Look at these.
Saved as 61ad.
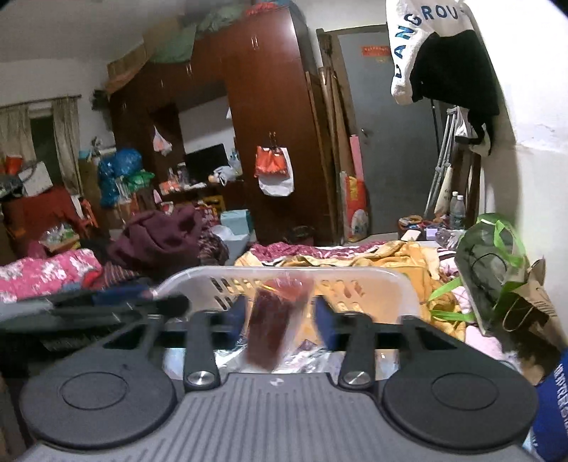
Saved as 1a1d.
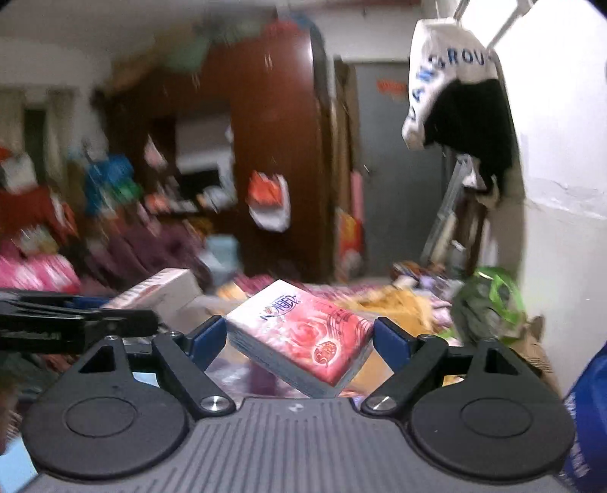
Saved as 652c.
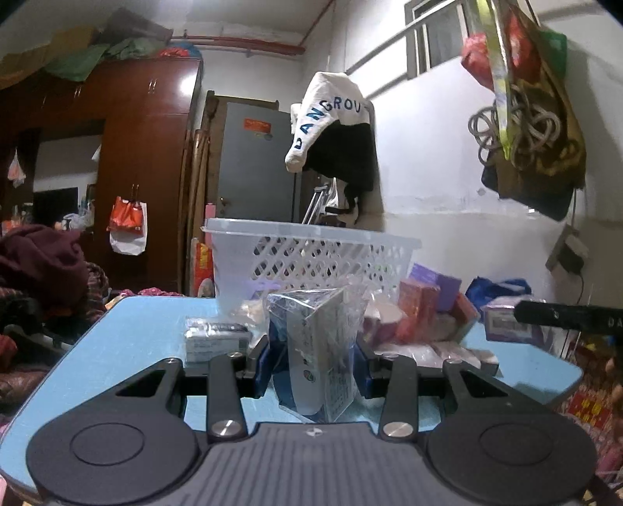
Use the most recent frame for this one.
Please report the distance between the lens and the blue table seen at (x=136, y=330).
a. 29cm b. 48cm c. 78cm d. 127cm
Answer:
a
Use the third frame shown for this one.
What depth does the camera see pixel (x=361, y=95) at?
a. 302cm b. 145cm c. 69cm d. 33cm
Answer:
b
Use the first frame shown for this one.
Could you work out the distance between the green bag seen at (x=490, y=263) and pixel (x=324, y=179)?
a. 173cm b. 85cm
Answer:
a
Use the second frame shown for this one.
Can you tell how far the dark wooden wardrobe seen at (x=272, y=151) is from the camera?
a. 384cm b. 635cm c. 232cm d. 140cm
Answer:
c
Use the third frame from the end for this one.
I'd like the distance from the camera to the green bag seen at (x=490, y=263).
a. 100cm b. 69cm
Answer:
b
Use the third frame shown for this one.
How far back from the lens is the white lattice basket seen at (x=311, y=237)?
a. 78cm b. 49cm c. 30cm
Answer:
c
